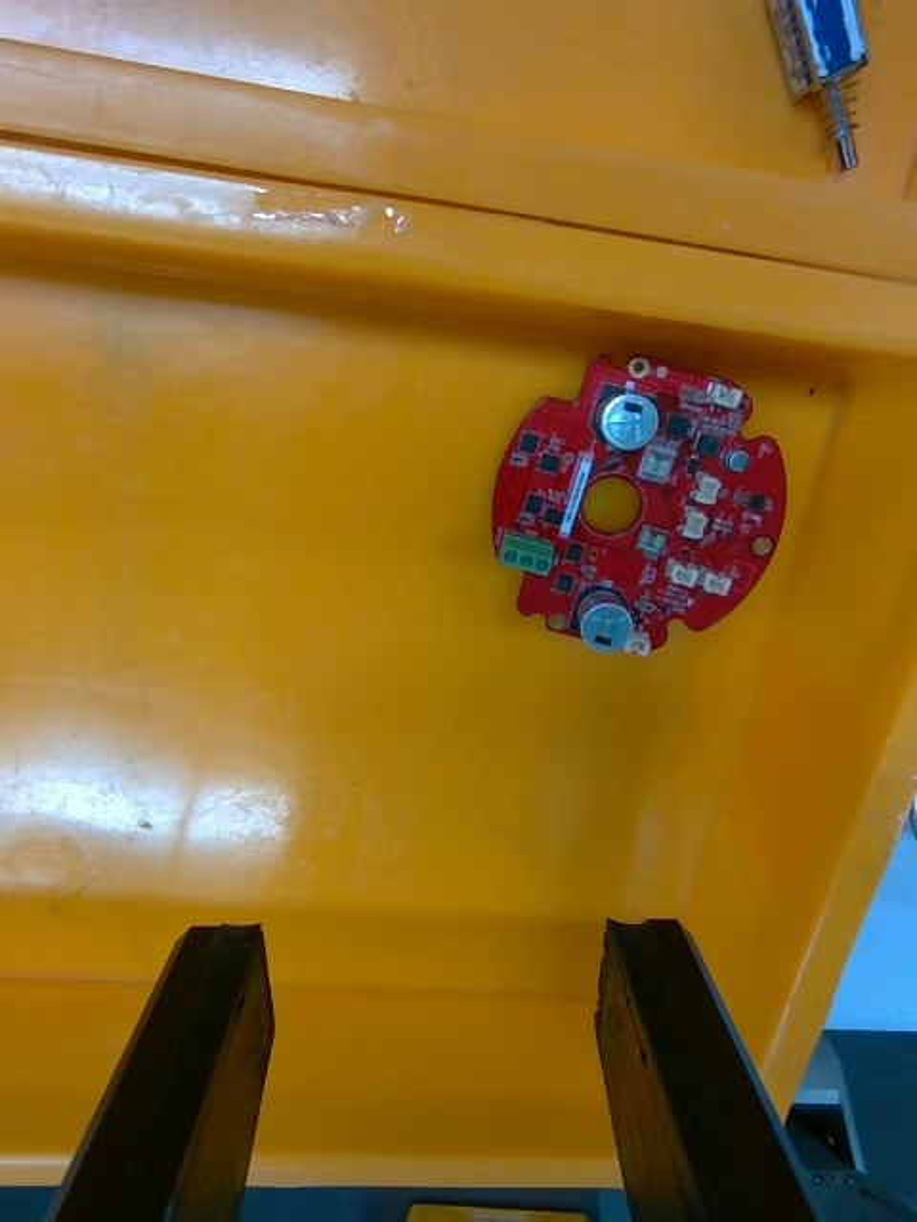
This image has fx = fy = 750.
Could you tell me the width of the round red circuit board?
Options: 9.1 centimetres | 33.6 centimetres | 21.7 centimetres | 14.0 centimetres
9.1 centimetres
